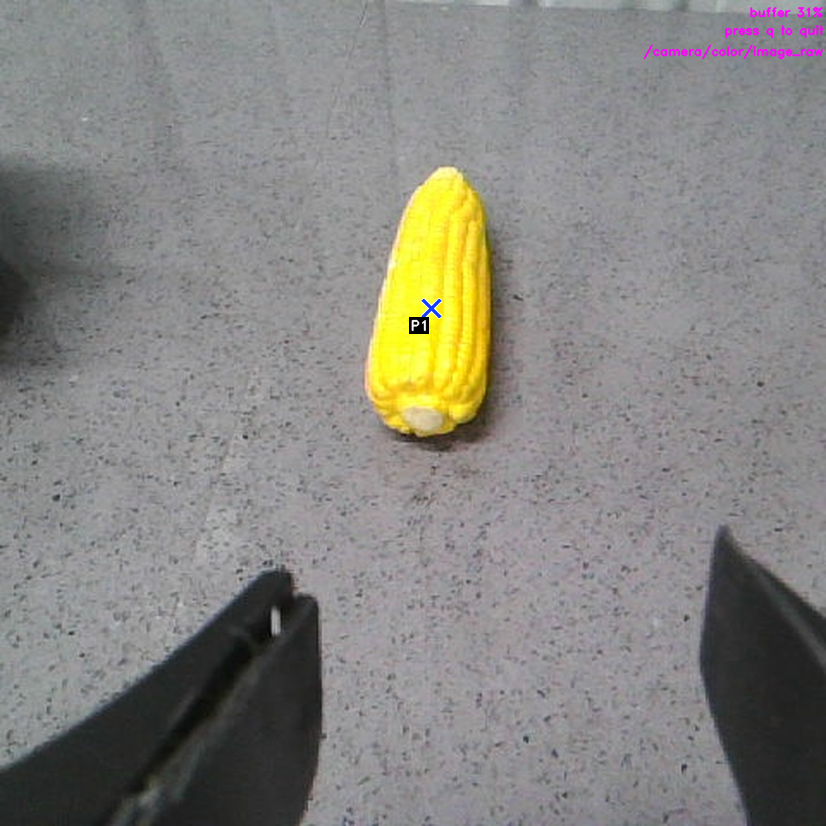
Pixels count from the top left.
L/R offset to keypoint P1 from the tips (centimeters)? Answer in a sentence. I'd say 3.0 cm to the left.
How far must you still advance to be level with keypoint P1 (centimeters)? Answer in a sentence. It's 25.4 cm.
